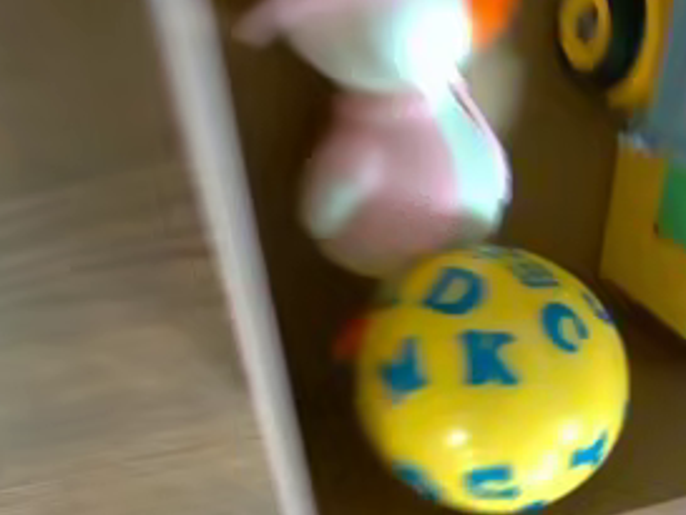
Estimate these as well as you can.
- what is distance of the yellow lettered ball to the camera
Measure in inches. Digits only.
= 7.1
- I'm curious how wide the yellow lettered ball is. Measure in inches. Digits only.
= 2.4
